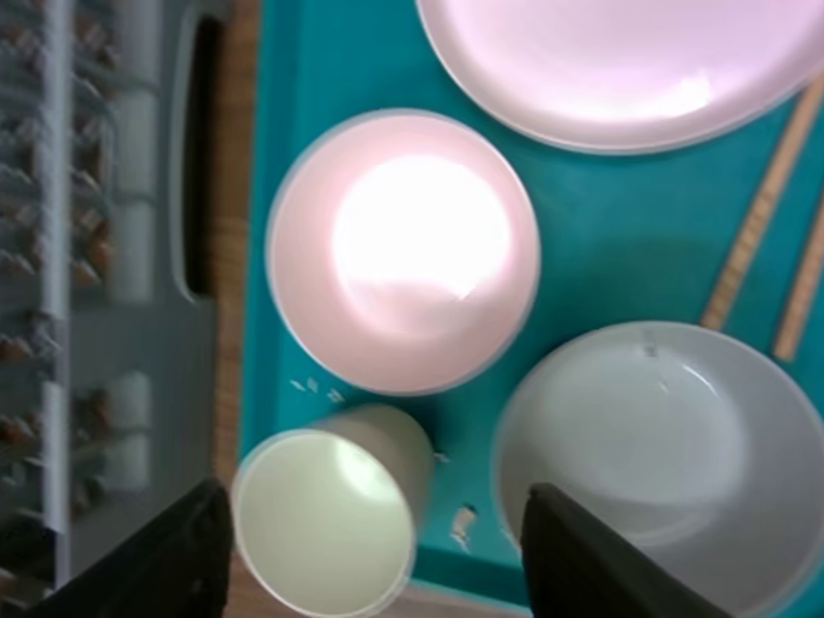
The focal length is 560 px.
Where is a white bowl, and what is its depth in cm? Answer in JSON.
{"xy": [404, 248], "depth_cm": 27.8}
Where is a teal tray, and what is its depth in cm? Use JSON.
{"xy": [637, 213], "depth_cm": 24.8}
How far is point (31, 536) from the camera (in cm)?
33.6
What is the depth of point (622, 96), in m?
0.242
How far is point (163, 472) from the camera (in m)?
0.295
